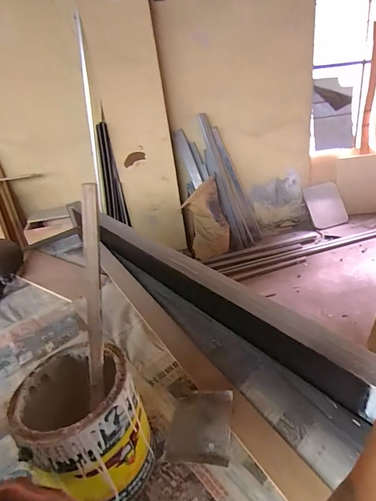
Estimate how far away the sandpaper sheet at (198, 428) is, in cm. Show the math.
Opposite edges: (198, 391), (198, 463)
Physical size ≈ 13.4 cm
Size in the image = 463 - 391 = 72 px
Focal length ≈ 310 px
Distance from the camera = focal length * physical size / size in the image = 310 * 13.4 / 72 = 57.7 cm
